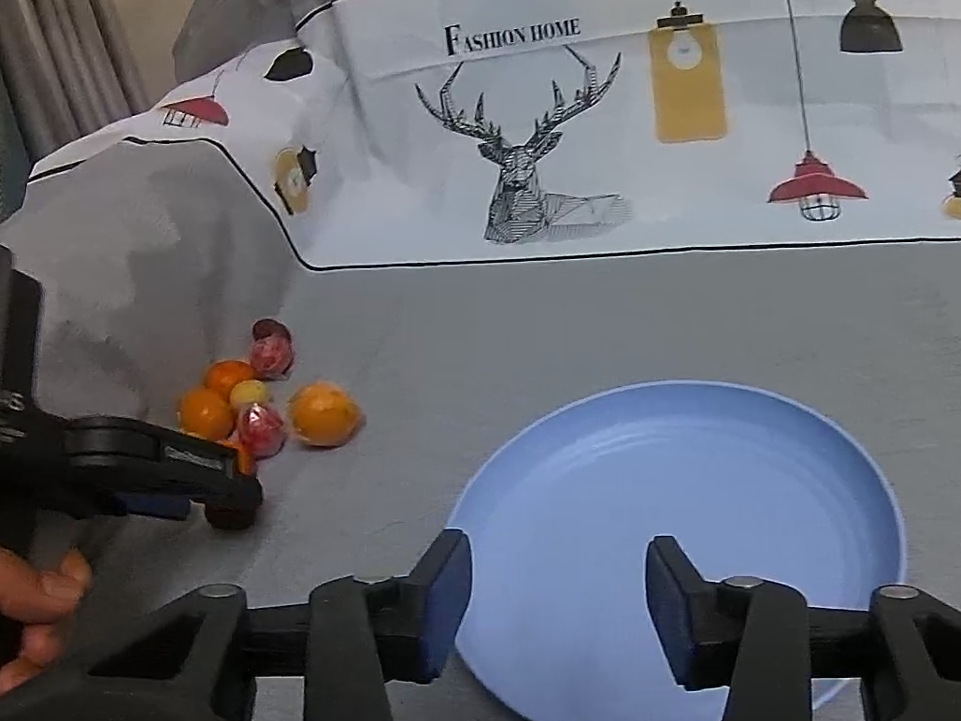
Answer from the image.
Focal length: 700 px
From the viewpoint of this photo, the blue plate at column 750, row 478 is 0.328 metres away.
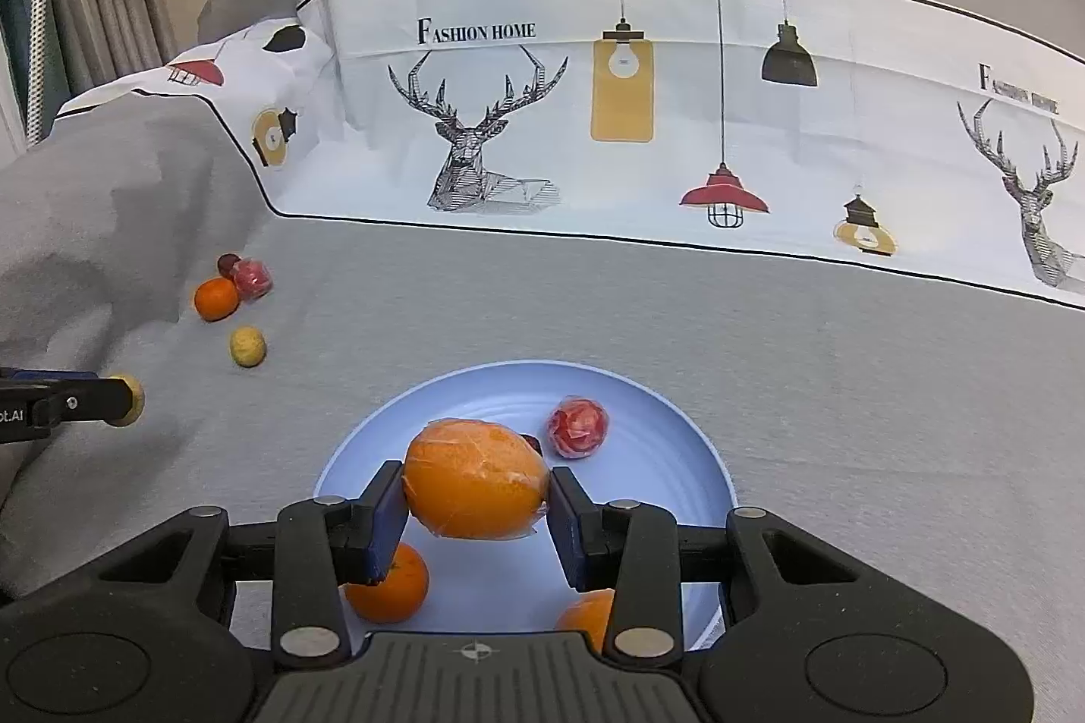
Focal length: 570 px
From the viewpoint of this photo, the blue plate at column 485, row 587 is 0.242 metres away.
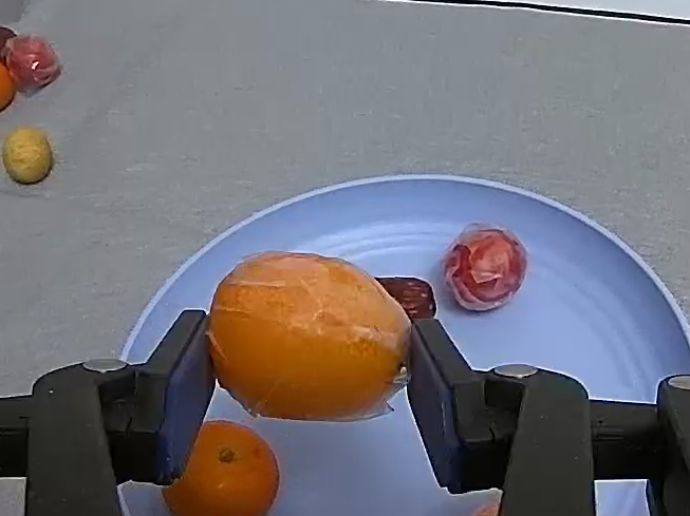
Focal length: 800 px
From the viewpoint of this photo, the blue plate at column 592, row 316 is 0.278 metres away.
